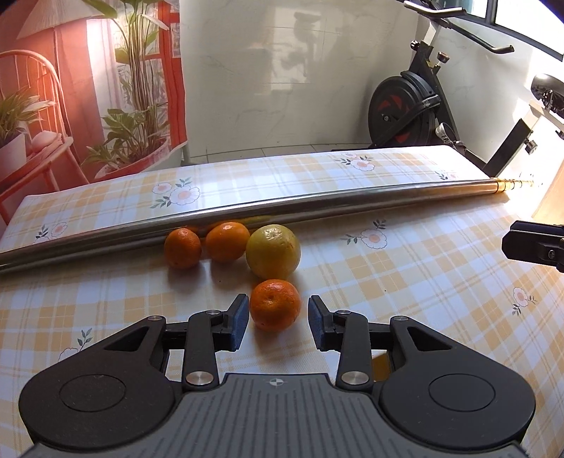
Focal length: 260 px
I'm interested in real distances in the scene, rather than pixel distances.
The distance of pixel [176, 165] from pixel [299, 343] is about 106.8cm.
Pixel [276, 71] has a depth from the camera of 112.2cm.
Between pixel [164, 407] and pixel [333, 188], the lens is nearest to pixel [164, 407].
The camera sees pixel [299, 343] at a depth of 19.2cm.
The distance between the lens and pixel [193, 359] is 6.9cm.
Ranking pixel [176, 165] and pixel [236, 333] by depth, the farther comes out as pixel [176, 165].
